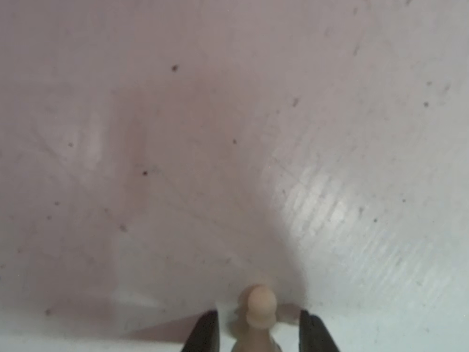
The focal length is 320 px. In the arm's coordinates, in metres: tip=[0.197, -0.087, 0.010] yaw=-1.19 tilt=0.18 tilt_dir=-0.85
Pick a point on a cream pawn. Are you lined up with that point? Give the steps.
Cream pawn: pixel (255, 349)
Going straight down, the gripper lands at: (256, 332)
Gap right in the image ≈ -0.001 m
Gap up in the image ≈ -0.005 m
Image right, in the arm's axes = (cos(yaw), sin(yaw)) = (cos(-1.19), sin(-1.19)) = (0.372, -0.928)
Image up, in the arm's axes = (-sin(yaw), cos(yaw)) = (0.928, 0.372)
Move = gap right × image right + gap up × image up = -0.001 × (0.372, -0.928) + (-0.005) × (0.928, 0.372) = (-0.005, -0.001) m
Target = tip + move = (0.197, -0.087) + (-0.005, -0.001) = (0.192, -0.088) m
Length of the move = √((-0.005)² + (-0.001)²) = 0.005 m
Lined up (within 0.02 m)? 0.005 < 0.02, so yes
